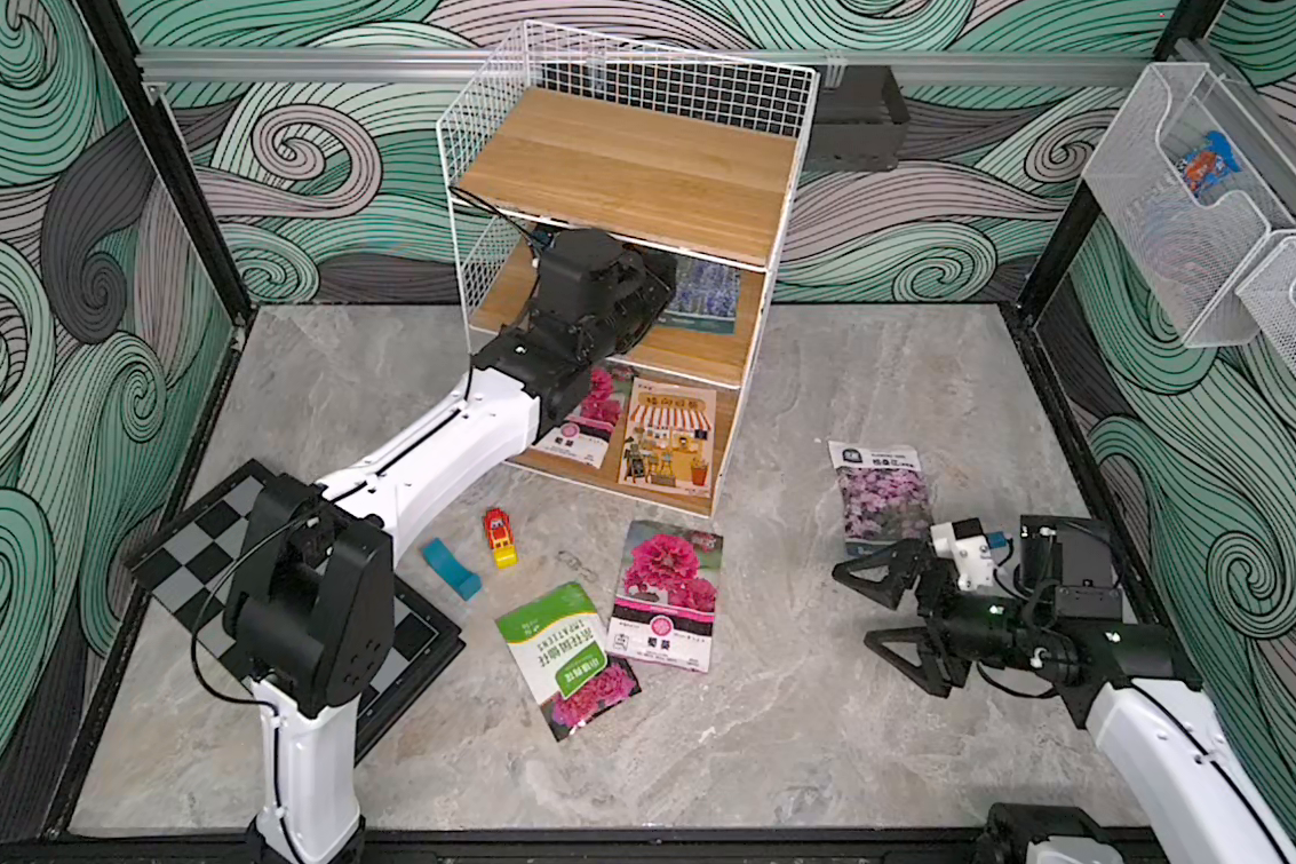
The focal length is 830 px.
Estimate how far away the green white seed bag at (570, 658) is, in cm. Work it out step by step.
Actual span ≈ 10.3 cm
Edge pixels: (527, 680), (614, 637)
Span in pixels = √((614 − 527)² + (680 − 637)²) = 97 px
Depth = focal length × actual span ÷ span in pixels = 830 × 10.3 ÷ 97 = 88.1 cm
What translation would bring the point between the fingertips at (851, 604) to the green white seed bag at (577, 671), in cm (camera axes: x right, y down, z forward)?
-26.5, 9.4, 8.6
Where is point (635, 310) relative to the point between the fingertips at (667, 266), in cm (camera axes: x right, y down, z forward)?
-3.8, 5.4, -10.1
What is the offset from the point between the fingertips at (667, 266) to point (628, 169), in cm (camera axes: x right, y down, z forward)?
-4.3, -8.0, -8.0
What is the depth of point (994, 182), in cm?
112.2
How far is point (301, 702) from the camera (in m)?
0.518
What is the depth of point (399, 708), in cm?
85.9
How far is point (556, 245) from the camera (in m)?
0.673
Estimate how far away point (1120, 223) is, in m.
0.926
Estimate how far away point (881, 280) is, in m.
1.253
